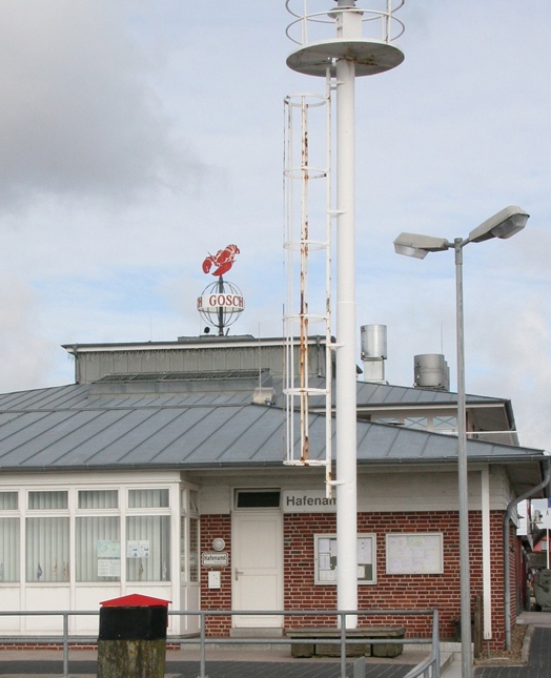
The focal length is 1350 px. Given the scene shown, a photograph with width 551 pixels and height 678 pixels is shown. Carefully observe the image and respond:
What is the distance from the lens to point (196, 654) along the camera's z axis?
20371 millimetres

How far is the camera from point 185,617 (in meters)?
22.3

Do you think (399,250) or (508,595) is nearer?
(399,250)

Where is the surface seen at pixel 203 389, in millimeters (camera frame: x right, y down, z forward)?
(-1642, 1150, 30949)

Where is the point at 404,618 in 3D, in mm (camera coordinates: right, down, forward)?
(2095, 4545, 22090)

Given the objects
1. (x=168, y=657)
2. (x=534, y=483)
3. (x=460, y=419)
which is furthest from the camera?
(x=534, y=483)

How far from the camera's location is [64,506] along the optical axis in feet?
74.8

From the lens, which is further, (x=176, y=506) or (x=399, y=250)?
(x=176, y=506)

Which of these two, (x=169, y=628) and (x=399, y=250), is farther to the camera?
(x=169, y=628)

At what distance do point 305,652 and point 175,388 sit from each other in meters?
12.5

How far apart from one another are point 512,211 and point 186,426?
10.8m

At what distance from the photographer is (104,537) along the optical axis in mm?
22599

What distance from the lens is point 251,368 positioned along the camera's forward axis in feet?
110

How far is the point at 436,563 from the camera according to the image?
871 inches

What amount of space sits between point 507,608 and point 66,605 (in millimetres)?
7182

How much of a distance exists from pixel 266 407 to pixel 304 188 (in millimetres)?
6981

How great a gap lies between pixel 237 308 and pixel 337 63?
52.0 ft

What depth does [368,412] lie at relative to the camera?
104 ft

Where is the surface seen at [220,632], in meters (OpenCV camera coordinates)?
(-0.93, 4.94, 22.95)

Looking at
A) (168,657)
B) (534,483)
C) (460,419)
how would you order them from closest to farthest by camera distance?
(460,419), (168,657), (534,483)

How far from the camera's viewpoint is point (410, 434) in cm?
2336

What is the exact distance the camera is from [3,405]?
32862 mm

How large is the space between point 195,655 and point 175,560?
2.13m
